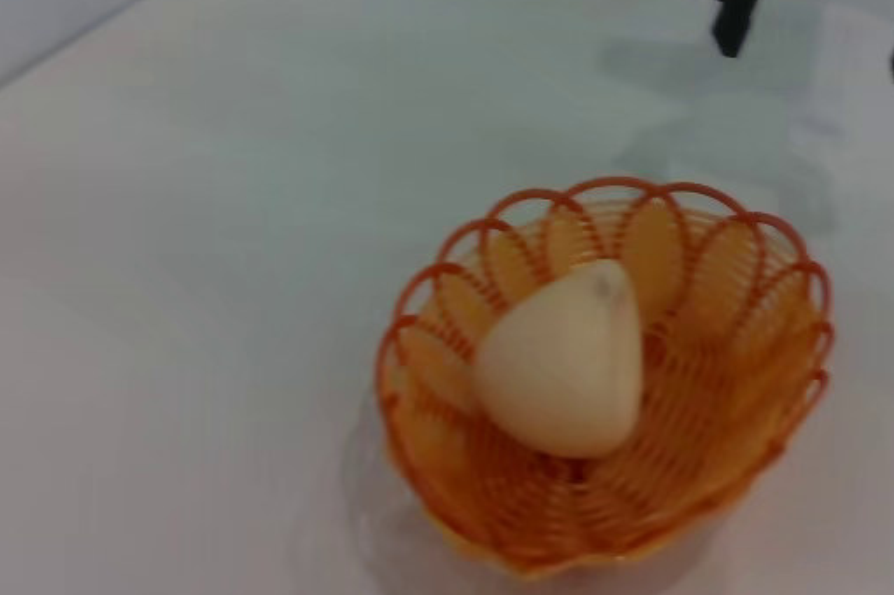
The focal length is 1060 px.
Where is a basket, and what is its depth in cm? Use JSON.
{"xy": [733, 291], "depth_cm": 39.0}
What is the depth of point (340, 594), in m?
0.32
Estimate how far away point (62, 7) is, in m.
0.58
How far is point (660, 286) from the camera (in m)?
0.40
